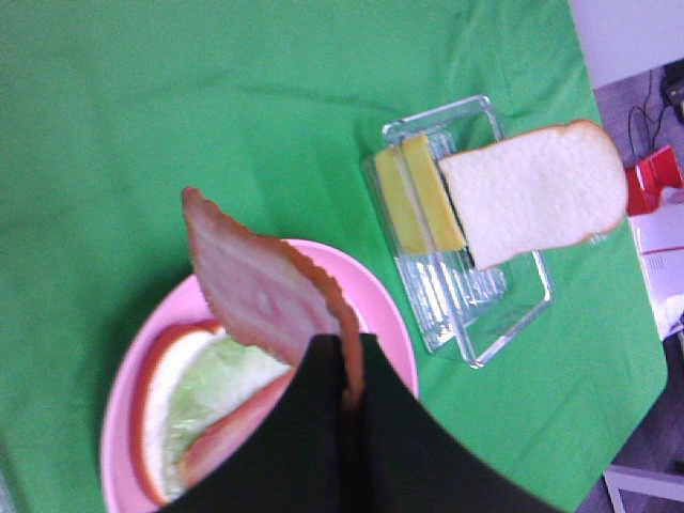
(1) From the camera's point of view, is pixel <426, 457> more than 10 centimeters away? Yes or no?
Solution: No.
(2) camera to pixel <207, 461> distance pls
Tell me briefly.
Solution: About 27.1 centimeters from the camera.
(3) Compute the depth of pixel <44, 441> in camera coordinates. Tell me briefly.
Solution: About 25.9 centimeters from the camera.
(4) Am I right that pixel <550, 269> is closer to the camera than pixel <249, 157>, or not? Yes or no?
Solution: No.
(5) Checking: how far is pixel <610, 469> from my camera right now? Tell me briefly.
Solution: I'd say 184.8 centimeters.
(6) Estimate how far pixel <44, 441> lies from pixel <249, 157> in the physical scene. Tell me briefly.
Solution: ~19.9 centimeters
